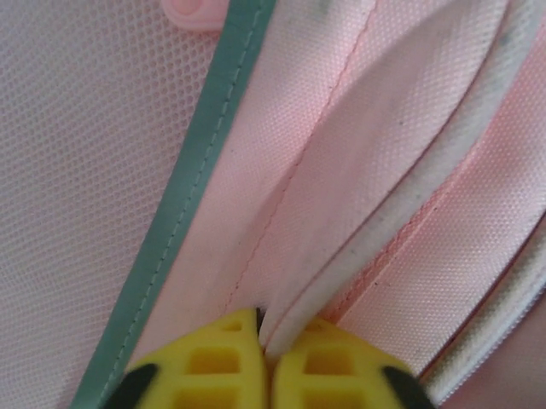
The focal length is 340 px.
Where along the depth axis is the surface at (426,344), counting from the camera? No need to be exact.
0.09 metres
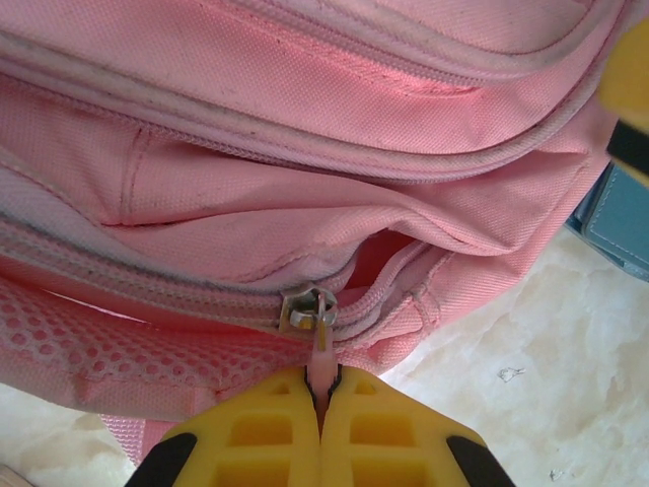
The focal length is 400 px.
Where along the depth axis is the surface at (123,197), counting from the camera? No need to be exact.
0.09 metres
